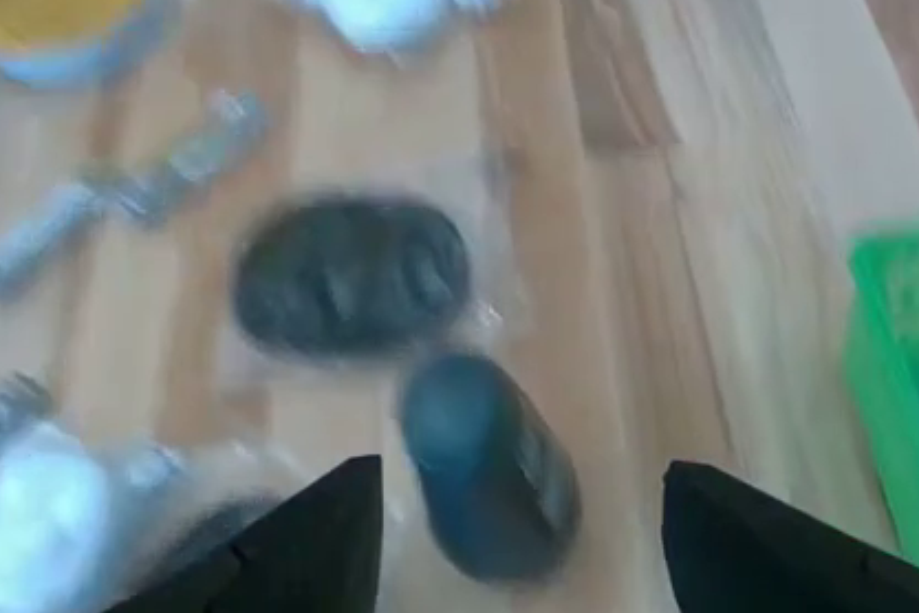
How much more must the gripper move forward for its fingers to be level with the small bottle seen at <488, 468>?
35 mm from the fingertips.
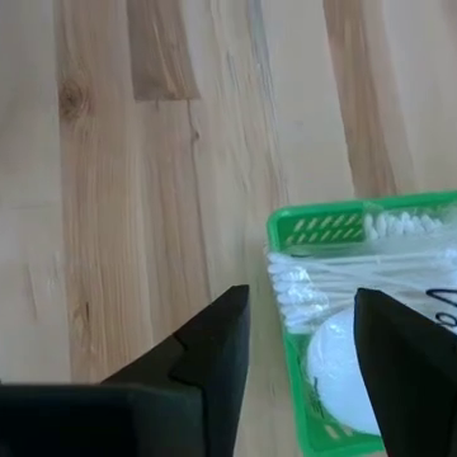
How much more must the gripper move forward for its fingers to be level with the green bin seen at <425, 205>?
100 mm from the fingertips.
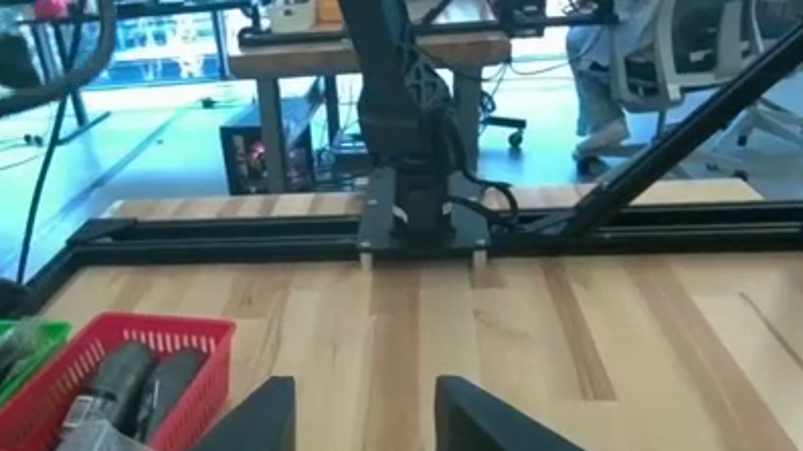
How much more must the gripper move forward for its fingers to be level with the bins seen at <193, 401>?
258 mm from the fingertips.
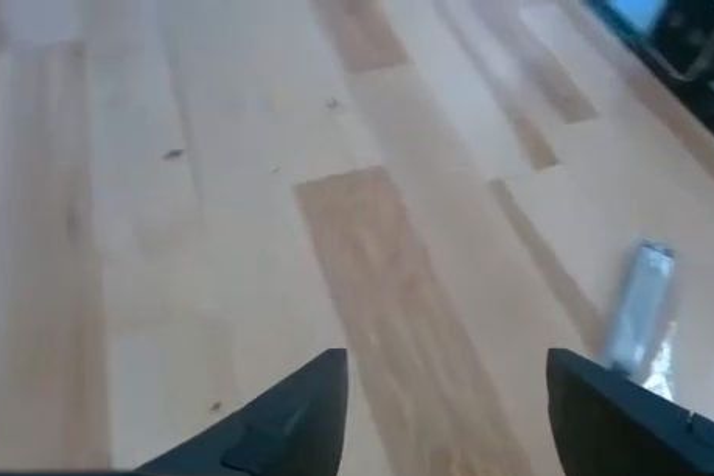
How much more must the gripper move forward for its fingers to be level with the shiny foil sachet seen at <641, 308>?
97 mm from the fingertips.
